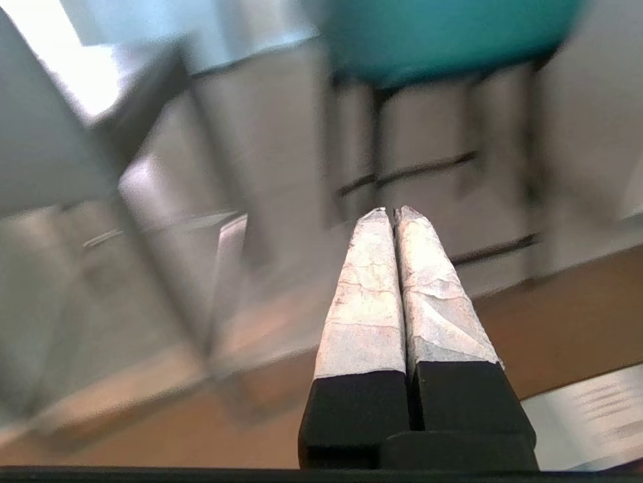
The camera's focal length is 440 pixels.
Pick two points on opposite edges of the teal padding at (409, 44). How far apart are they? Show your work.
True span ≈ 33.0 cm
Edge pixels: (327, 44), (558, 44)
Span in pixels = 558 - 327 = 231 px
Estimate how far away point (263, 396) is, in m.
0.871
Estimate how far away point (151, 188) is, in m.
1.498
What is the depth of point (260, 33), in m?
2.184
